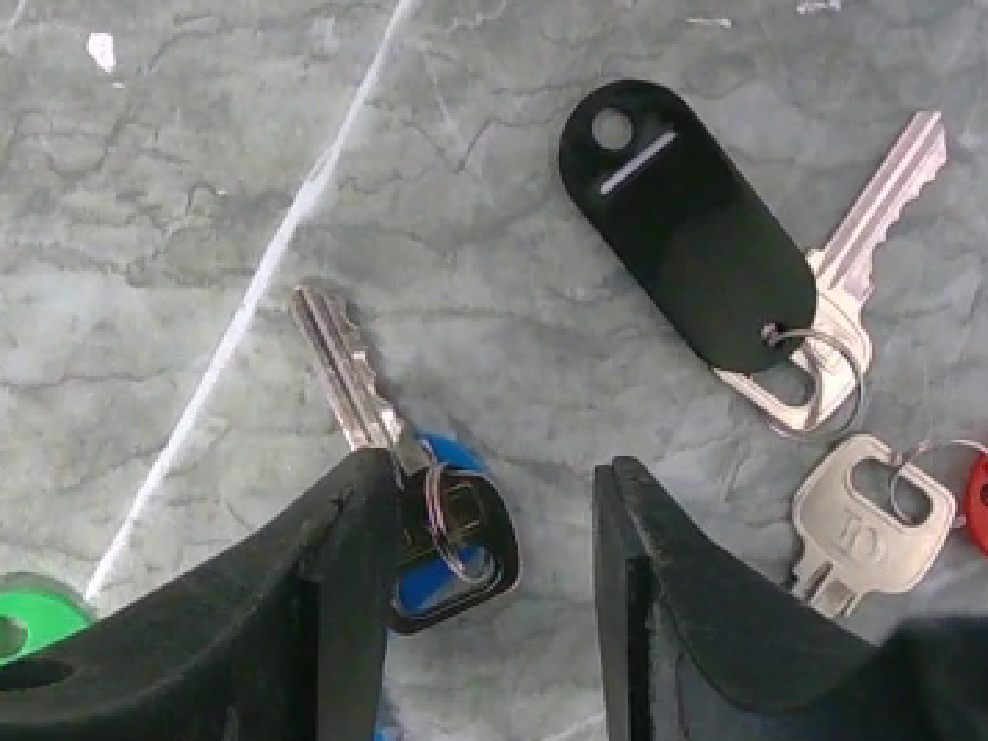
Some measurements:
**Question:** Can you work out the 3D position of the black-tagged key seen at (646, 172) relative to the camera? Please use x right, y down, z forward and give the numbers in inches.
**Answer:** (0.6, -1.0, 6.3)

